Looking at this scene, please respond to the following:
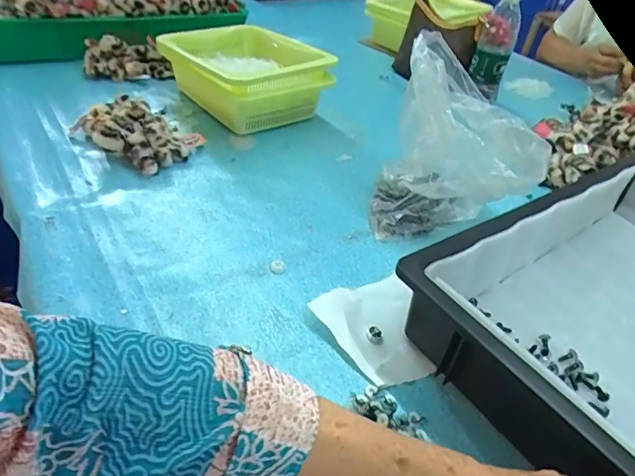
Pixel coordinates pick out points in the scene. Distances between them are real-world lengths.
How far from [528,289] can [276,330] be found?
0.921ft

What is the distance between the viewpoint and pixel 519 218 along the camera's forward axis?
0.471 meters

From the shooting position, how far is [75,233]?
1.672 ft

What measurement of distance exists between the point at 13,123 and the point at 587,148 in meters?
0.907

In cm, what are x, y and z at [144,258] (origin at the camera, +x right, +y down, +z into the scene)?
(-18.6, 2.2, 50.2)

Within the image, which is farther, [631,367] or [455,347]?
[631,367]

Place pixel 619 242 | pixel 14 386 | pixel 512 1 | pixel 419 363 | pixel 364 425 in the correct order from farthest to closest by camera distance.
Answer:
pixel 512 1
pixel 619 242
pixel 419 363
pixel 364 425
pixel 14 386

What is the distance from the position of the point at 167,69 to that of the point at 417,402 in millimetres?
717

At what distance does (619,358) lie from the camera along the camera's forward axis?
1.500 ft

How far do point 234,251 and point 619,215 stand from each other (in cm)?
51.7

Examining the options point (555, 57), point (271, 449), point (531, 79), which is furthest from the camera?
point (555, 57)

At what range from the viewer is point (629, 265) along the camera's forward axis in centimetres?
57.1

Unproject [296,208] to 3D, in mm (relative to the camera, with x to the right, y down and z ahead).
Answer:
(-27, -38, 609)

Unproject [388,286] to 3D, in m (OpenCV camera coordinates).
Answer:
(0.077, 0.053, 0.507)

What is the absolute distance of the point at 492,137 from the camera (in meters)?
0.579

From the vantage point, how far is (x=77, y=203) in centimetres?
54.5

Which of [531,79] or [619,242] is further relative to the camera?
[531,79]

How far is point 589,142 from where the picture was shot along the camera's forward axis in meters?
0.719

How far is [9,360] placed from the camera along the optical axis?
0.180 metres

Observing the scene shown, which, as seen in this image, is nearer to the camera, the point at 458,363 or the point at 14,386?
the point at 14,386

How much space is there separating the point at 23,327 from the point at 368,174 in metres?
0.535

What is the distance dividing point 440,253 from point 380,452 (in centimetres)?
22.5

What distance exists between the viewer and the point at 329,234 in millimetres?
579
